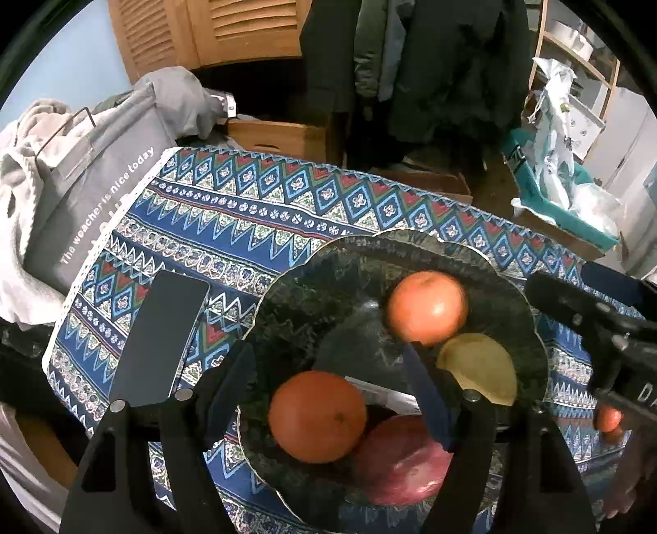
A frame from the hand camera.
(1) Tell me the distance from the viewpoint to the dark green scalloped plate at (329, 288).
1. 331 mm 2. 233 mm
Solution: 2.
(2) As seen in the photo, which lies farther from the camera: the dark phone at (160, 337) or pixel (140, 249)?
1. the dark phone at (160, 337) 2. pixel (140, 249)
Solution: 2.
(3) Depth reading at the orange at (318, 415)?
1. 65 mm 2. 133 mm 3. 32 mm
Solution: 2.
(4) how far is it the blue patterned tablecloth at (246, 214) to the yellow-green fruit at (478, 370)
1. 381 mm 2. 270 mm
Solution: 2.
(5) What depth does the camera see the blue patterned tablecloth at (246, 214) at?
1. 148 mm 2. 271 mm
Solution: 2.
(6) Find the distance between the red apple at (403, 460) and the camera.
1. 68 mm 2. 104 mm
Solution: 2.
(7) Tell me the distance from the viewpoint to pixel (338, 339).
1. 315 mm 2. 464 mm 3. 145 mm 4. 213 mm
Solution: 4.
